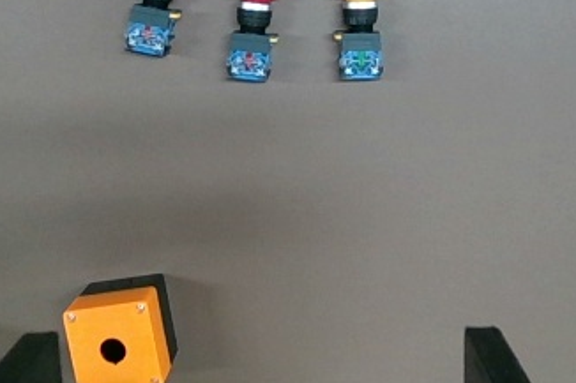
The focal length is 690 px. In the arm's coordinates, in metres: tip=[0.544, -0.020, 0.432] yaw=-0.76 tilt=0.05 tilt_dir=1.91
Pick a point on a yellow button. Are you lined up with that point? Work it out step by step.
Yellow button: pixel (359, 30)
Spot straight below the gripper: (314, 114)
Offset right in the image ≈ 0.039 m
Offset up in the image ≈ 0.073 m
Image right, in the arm's axes = (cos(yaw), sin(yaw)) = (cos(-0.76), sin(-0.76)) = (0.725, -0.689)
Image up, in the arm's axes = (-sin(yaw), cos(yaw)) = (0.689, 0.725)
Move = offset right × image right + offset up × image up = 0.039 × (0.725, -0.689) + 0.073 × (0.689, 0.725) = (0.079, 0.026) m
New position = tip + move = (0.544, -0.020) + (0.079, 0.026) = (0.623, 0.006) m
Length of the move = √(0.079² + 0.026²) = 0.083 m
Lined up (within 0.02 m)? 0.083 ≥ 0.02, so no
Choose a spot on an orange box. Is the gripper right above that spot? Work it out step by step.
Orange box: pixel (115, 337)
Spot straight below the gripper: (314, 114)
Offset right in the image ≈ -0.165 m
Offset up in the image ≈ -0.176 m
Image right, in the arm's axes = (cos(yaw), sin(yaw)) = (cos(-0.76), sin(-0.76)) = (0.725, -0.689)
Image up, in the arm's axes = (-sin(yaw), cos(yaw)) = (0.689, 0.725)
Move = offset right × image right + offset up × image up = -0.165 × (0.725, -0.689) + (-0.176) × (0.689, 0.725) = (-0.241, -0.014) m
New position = tip + move = (0.544, -0.020) + (-0.241, -0.014) = (0.303, -0.034) m
Length of the move = √((-0.241)² + (-0.014)²) = 0.241 m
Lined up (within 0.02 m)? 0.241 ≥ 0.02, so no
